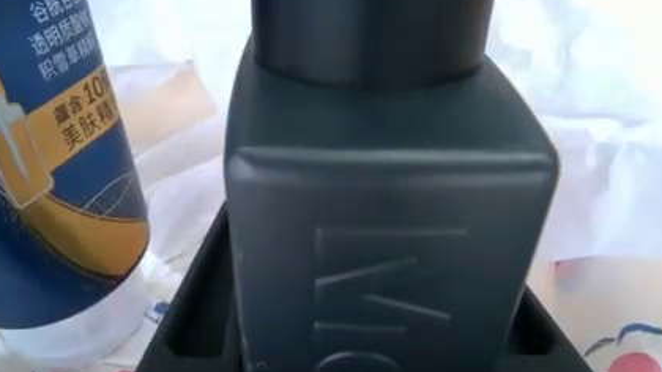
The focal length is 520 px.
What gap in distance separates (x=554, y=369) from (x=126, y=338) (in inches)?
4.46

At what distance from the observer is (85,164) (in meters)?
0.119

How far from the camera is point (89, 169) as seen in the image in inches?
4.74

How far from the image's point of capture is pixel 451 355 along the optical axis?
67 mm

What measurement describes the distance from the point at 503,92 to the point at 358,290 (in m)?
0.030

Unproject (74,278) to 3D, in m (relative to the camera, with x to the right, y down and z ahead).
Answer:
(-0.064, 0.023, 0.124)

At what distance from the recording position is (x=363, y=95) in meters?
0.061

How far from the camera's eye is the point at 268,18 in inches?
2.46

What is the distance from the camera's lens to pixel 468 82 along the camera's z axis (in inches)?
2.58

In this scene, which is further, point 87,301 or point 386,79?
point 87,301

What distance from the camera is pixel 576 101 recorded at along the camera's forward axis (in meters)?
0.257

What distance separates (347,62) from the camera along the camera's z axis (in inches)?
2.38

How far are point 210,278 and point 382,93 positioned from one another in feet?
0.158

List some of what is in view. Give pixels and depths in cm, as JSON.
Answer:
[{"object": "bottle", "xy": [385, 238], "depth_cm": 5.7}]

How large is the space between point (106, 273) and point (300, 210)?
9.7 centimetres

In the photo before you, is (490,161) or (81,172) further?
(81,172)

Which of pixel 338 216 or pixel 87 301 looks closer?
pixel 338 216

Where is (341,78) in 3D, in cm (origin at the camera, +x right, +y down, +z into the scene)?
(0.1, -1.3, 6.2)
